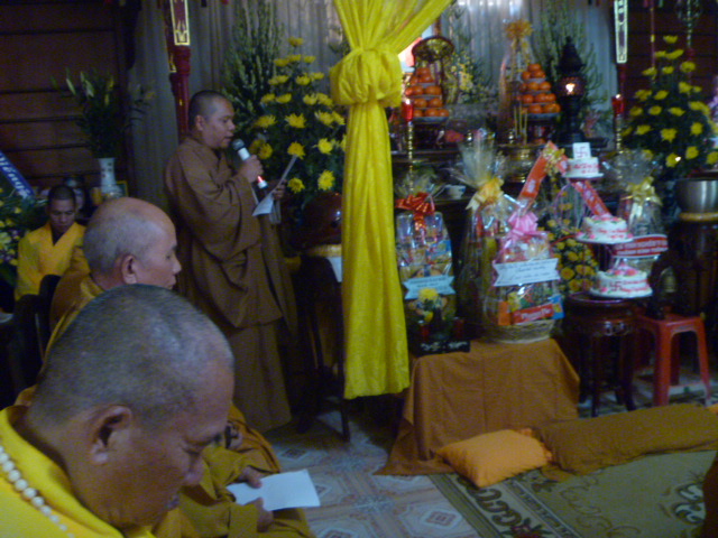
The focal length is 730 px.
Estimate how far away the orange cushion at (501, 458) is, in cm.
309.2
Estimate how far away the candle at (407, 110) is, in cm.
403.0
